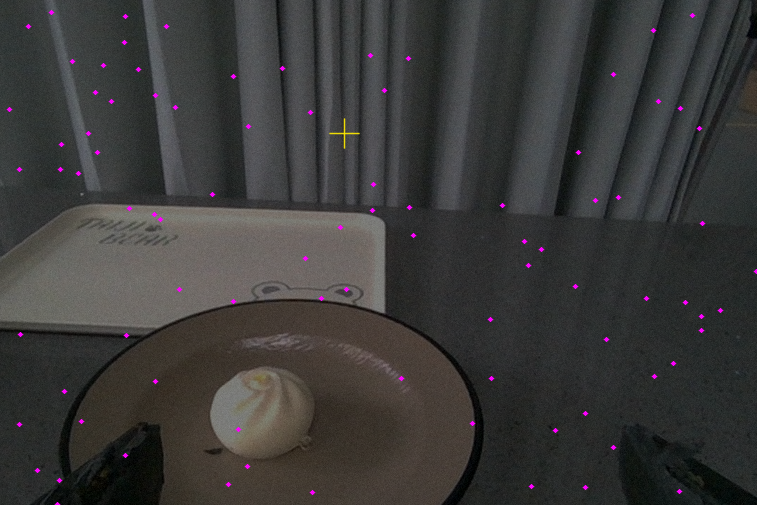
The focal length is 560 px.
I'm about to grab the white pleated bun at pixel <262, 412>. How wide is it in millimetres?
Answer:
Around 56 millimeters, I'd say.
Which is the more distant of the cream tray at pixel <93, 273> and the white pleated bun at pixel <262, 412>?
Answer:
Farther: the cream tray
